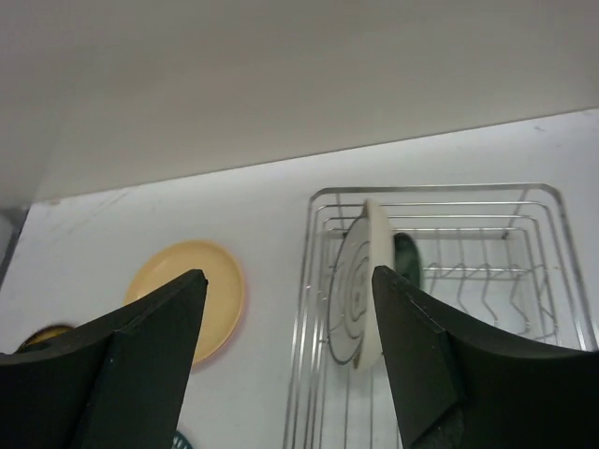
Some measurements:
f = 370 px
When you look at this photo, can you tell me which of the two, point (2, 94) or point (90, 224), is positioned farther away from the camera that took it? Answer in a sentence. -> In this photo, of point (2, 94) and point (90, 224), the more distant one is point (90, 224).
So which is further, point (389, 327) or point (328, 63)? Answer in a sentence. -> In this photo, of point (389, 327) and point (328, 63), the more distant one is point (328, 63).
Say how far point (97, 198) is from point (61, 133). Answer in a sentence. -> The Euclidean distance from point (97, 198) to point (61, 133) measures 163 millimeters.
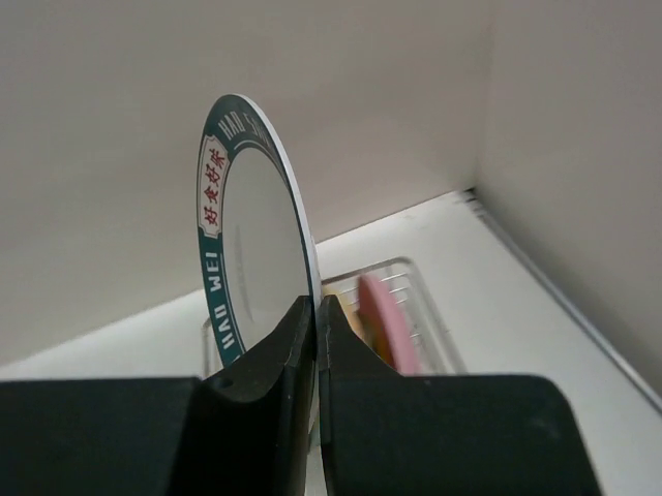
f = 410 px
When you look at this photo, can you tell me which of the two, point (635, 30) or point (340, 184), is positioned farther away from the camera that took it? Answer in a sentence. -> In this photo, of point (635, 30) and point (340, 184), the more distant one is point (340, 184).
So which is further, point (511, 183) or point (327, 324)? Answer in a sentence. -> In this photo, of point (511, 183) and point (327, 324), the more distant one is point (511, 183).
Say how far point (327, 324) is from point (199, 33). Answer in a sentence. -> The Euclidean distance from point (327, 324) to point (199, 33) measures 473 millimeters.
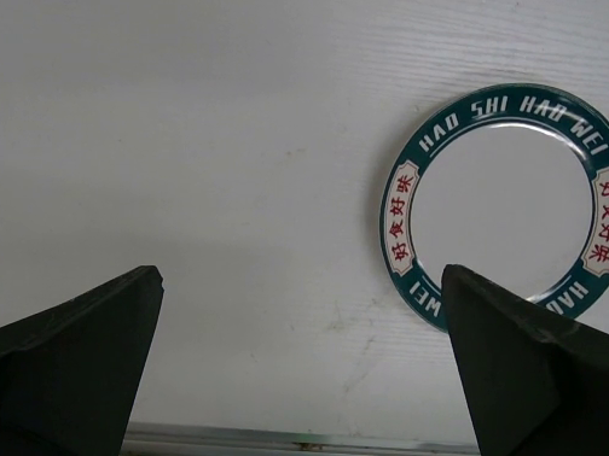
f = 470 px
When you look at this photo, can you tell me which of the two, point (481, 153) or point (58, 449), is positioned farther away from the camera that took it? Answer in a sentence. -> In this photo, of point (481, 153) and point (58, 449), the more distant one is point (481, 153).
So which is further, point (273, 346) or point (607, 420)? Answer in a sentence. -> In this photo, of point (273, 346) and point (607, 420), the more distant one is point (273, 346).
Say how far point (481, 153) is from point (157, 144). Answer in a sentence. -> The Euclidean distance from point (481, 153) to point (157, 144) measures 215 millimeters.
